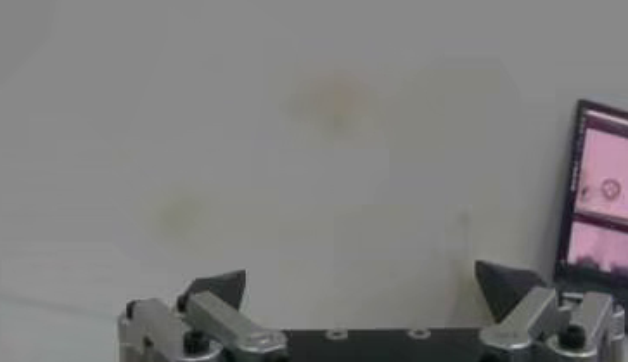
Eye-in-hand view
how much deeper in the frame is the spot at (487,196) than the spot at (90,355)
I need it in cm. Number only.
16.7
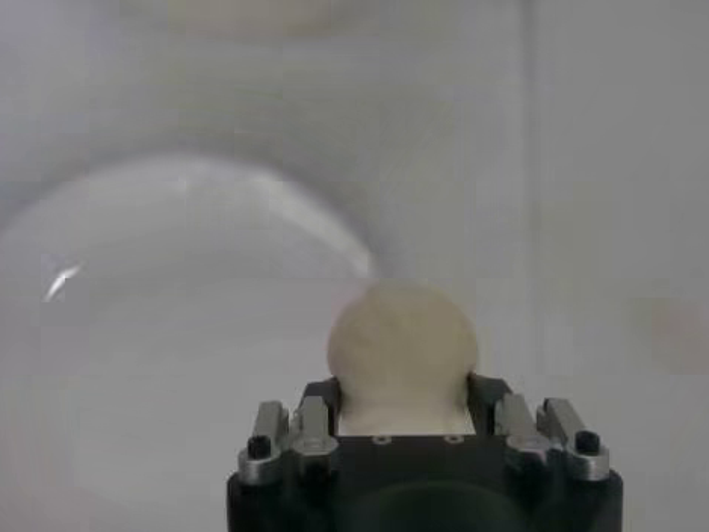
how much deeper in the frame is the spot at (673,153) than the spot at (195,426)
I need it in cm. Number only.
21.0
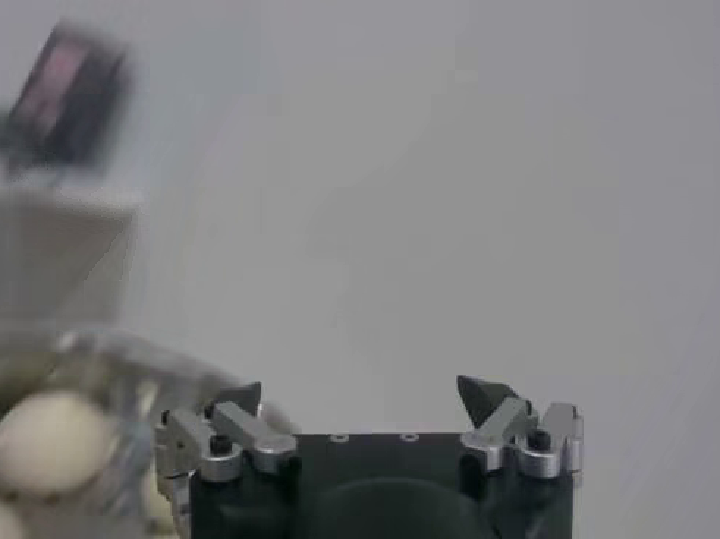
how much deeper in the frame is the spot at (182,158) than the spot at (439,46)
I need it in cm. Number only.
23.7
